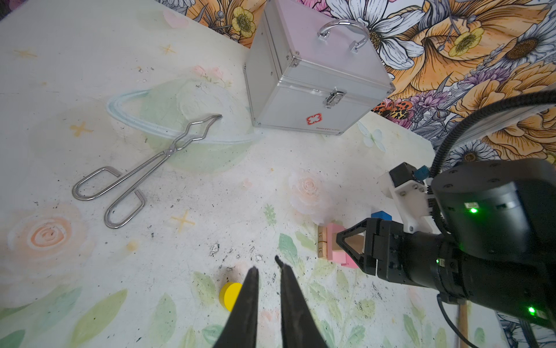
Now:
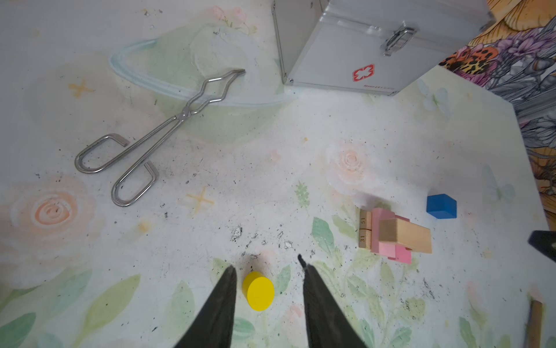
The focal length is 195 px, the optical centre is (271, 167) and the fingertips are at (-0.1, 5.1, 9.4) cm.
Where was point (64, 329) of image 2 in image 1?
[52, 343]
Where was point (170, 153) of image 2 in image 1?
[157, 182]
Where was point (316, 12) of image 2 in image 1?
[274, 79]
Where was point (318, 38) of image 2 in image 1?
[277, 96]
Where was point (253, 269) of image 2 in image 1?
[228, 280]
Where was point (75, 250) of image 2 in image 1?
[67, 269]
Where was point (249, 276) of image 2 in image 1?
[225, 286]
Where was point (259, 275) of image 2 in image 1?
[234, 285]
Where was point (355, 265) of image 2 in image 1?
[315, 273]
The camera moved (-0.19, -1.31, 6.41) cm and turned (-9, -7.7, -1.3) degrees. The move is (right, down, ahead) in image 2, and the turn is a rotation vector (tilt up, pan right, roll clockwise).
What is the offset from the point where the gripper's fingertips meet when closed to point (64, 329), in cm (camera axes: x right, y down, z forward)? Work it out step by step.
In image 1: (52, 343)
Lens distortion: small
Without the rotation = (52, 343) rotated by (9, 7.7, 1.3) degrees = (119, 275)
Shift in x = 119 - 64 = 55 px
Pixels from centre = 119 - 271 = -152 px
Depth = (focal length * move right - pixels from centre * move ahead) / shift = (195 * (-0.19) - (-152) * 6.41) / 55 = (-37.05 - (-974.32)) / 55 = 937.27 / 55 = 17.0 cm
Right of the camera ~ -18.0 cm
Down from the camera ~ 13.2 cm
From the fingertips = (right, down, depth) - fingertips = (-18.0, 13.2, 17.0) - (-0.1, 5.1, 9.4) = (-17.9, 8.1, 7.6) cm
Between the fingers? no
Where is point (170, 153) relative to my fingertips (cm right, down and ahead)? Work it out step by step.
In image 1: (157, 182)
Lens distortion: small
Without the rotation = (157, 182) rotated by (9, 7.7, 1.3) degrees = (190, 149)
Shift in x = 190 - 170 = 20 px
Pixels from centre = 190 - 271 = -81 px
Depth = (focal length * move right - pixels from centre * move ahead) / shift = (195 * (-0.19) - (-81) * 6.41) / 20 = (-37.05 - (-519.21)) / 20 = 482.16 / 20 = 24.1 cm
Right of the camera = (x - centre x) * depth / focal length = (170 - 271) * 24.1 / 195 = -12.5 cm
Down from the camera = (y - centre y) * depth / focal length = (153 - 167) * 24.1 / 195 = -1.7 cm
From the fingertips = (right, down, depth) - fingertips = (-12.5, -1.7, 24.1) - (-0.1, 5.1, 9.4) = (-12.4, -6.8, 14.7) cm
Between the fingers? no
